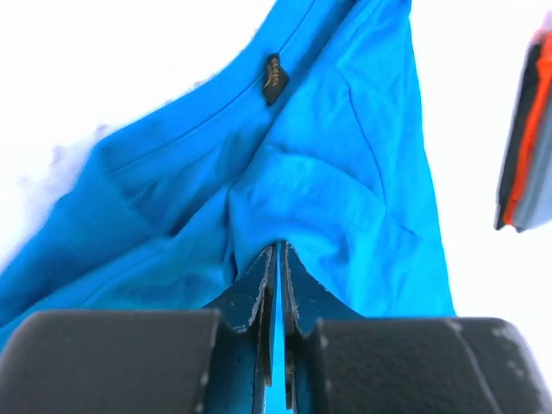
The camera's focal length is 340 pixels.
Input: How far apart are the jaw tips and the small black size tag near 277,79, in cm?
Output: 7.5cm
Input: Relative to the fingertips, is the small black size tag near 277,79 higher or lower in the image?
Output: higher
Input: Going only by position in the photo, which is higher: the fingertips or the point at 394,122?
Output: the point at 394,122
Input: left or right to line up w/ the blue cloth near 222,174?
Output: left
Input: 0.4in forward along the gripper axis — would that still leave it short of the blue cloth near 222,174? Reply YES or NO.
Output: YES
